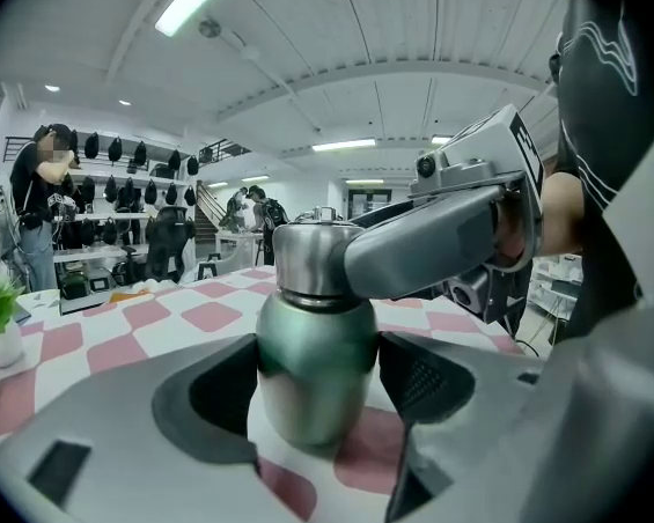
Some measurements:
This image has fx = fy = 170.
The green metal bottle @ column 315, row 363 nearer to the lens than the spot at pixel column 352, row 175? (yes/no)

yes

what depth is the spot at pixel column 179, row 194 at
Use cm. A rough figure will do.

It's 177 centimetres away.

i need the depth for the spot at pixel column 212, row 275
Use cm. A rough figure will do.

Estimated at 115 centimetres.

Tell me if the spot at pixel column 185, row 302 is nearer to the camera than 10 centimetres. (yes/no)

no

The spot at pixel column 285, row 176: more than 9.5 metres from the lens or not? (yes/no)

no

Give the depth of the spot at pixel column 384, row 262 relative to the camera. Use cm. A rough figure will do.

I'd estimate 7 centimetres.

